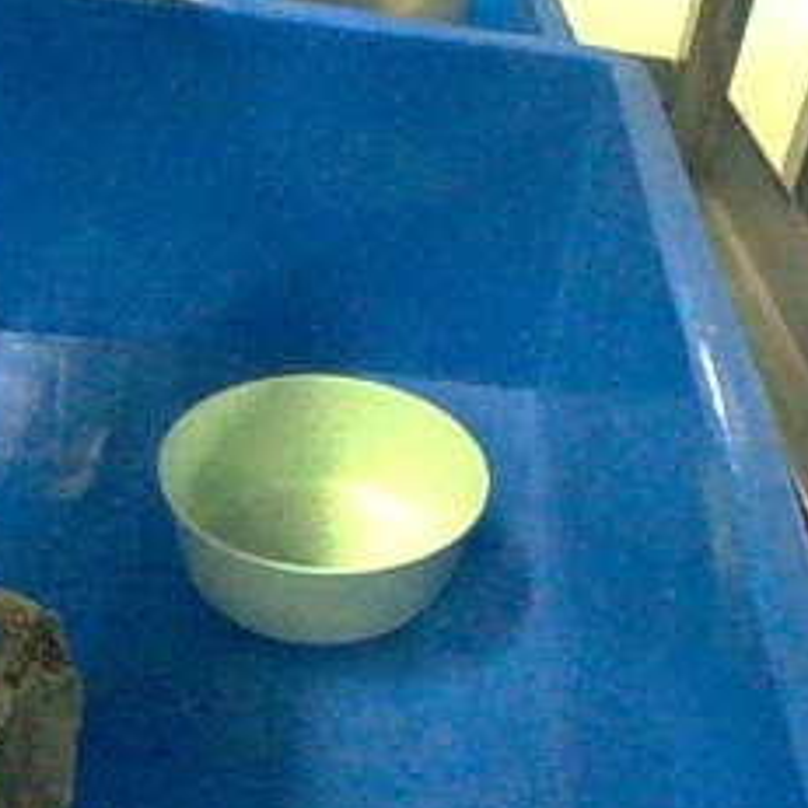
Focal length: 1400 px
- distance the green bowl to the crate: 31.2 cm
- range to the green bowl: 56.7 cm
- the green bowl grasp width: 11.5 cm
